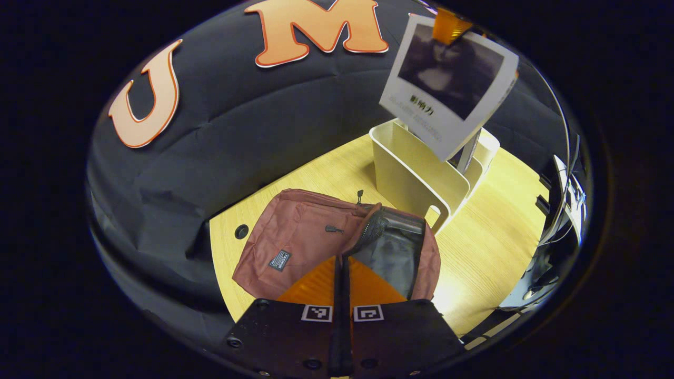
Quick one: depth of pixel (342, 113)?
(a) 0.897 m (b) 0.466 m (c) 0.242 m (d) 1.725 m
(b) 0.466 m
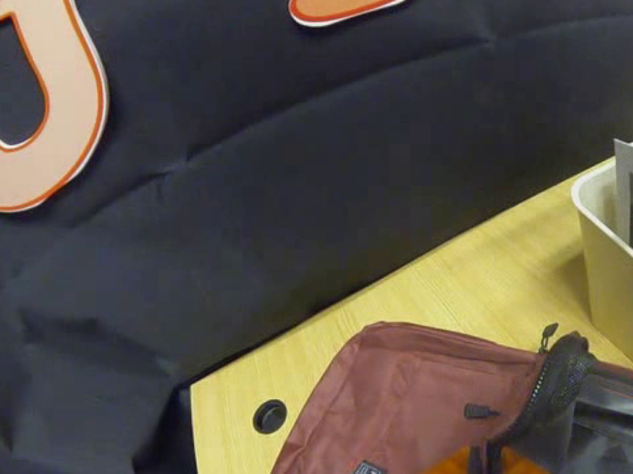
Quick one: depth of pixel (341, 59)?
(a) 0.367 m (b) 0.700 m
(a) 0.367 m
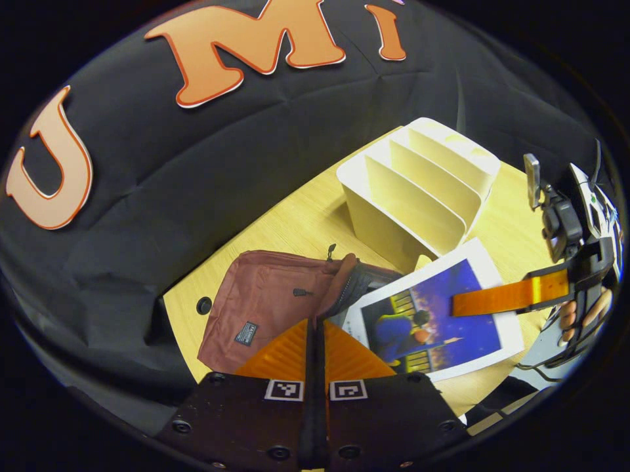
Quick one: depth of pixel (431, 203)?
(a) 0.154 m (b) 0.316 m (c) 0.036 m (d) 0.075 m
(b) 0.316 m
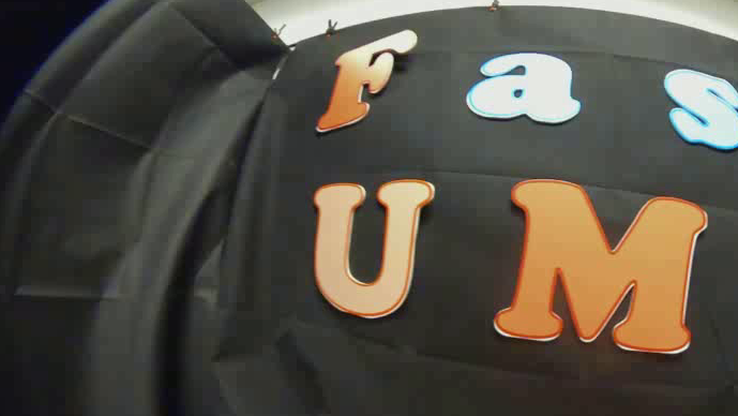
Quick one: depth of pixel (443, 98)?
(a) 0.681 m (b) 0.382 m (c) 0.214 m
(a) 0.681 m
